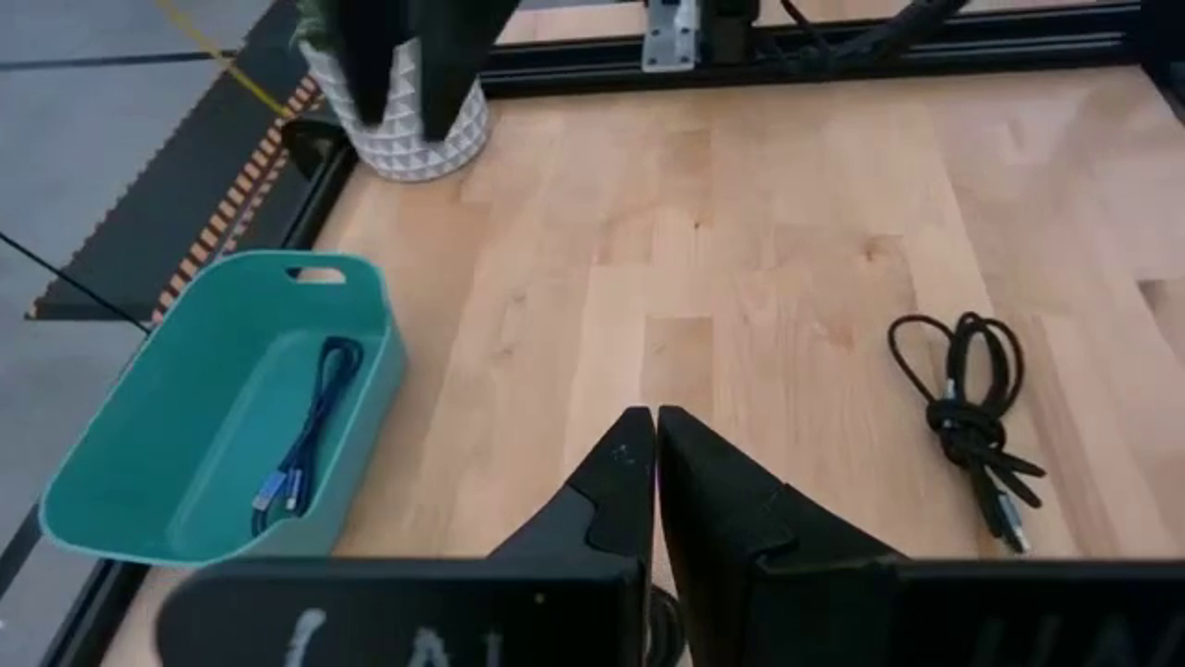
The teal bin has a width of 0.153 m.
Of the potted plant and the teal bin, the more distant from the viewpoint is the potted plant.
